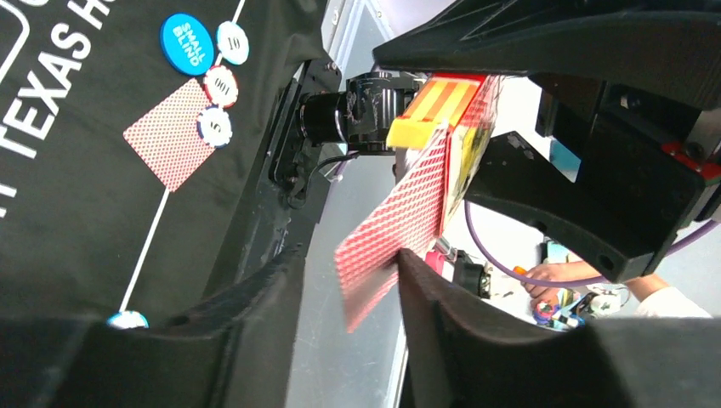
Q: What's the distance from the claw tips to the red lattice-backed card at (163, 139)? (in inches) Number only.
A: 9
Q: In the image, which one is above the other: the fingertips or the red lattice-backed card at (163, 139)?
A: the red lattice-backed card at (163, 139)
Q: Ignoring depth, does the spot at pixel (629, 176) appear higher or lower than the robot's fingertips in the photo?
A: higher
